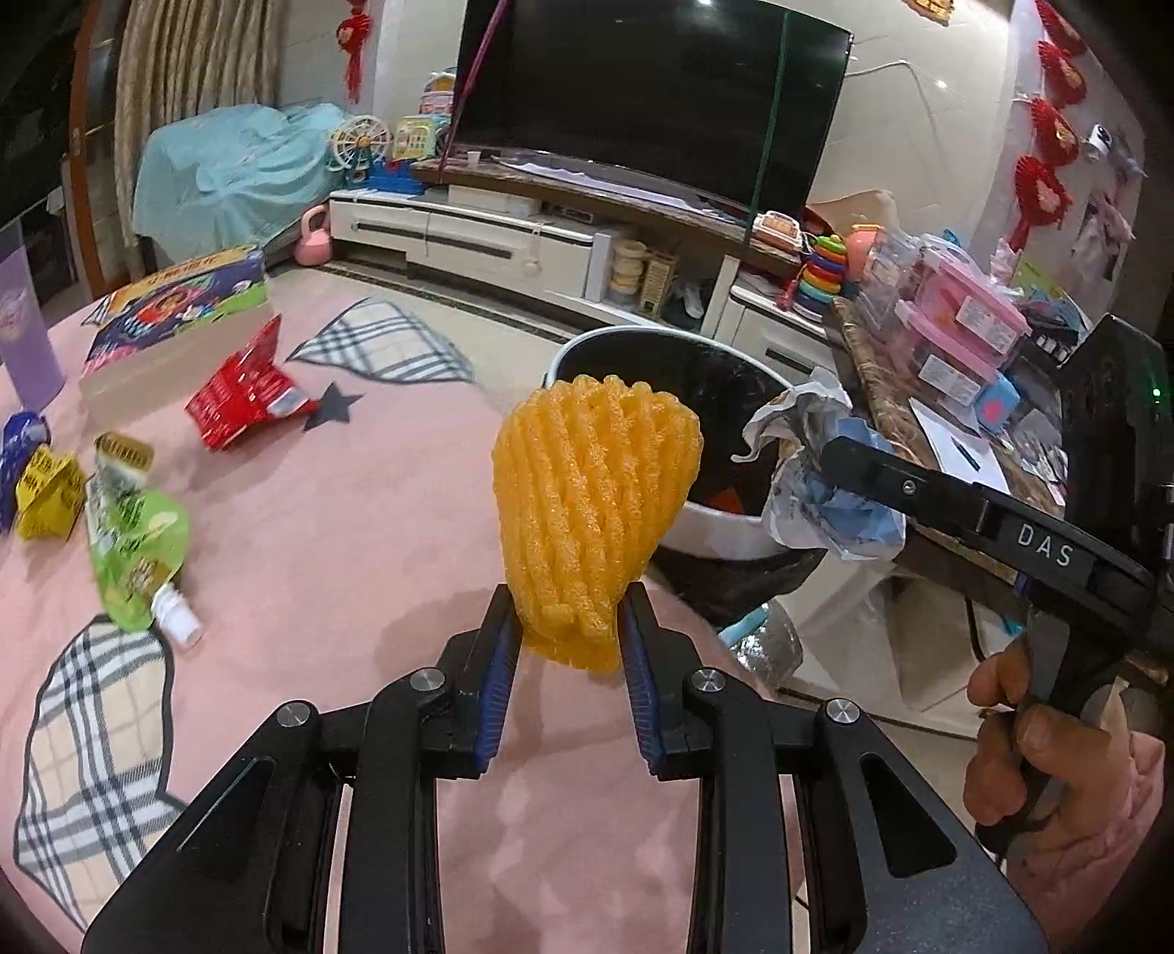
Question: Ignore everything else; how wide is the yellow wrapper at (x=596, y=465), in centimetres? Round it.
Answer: 4 centimetres

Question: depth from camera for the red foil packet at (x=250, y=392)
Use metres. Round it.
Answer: 0.21 metres

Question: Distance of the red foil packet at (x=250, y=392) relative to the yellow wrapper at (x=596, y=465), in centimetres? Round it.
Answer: 22 centimetres

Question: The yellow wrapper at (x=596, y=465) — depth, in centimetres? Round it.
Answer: 11 centimetres

